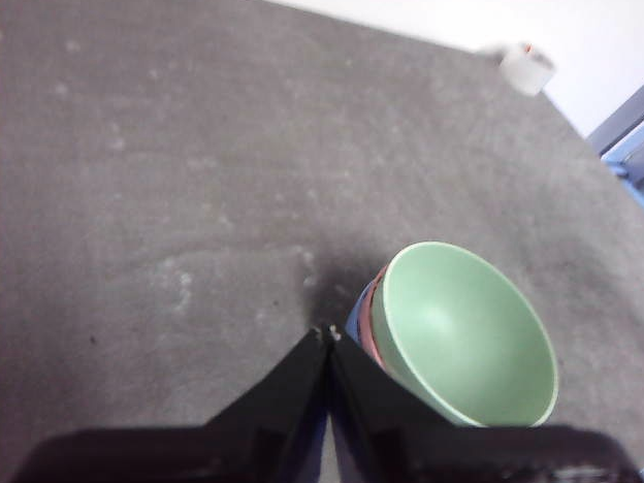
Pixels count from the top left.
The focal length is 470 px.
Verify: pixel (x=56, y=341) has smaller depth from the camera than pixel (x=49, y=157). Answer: yes
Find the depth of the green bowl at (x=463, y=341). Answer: 41.8 centimeters
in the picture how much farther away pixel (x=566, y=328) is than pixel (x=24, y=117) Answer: 15.3 centimeters
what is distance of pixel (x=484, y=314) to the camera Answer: 40.9 centimeters
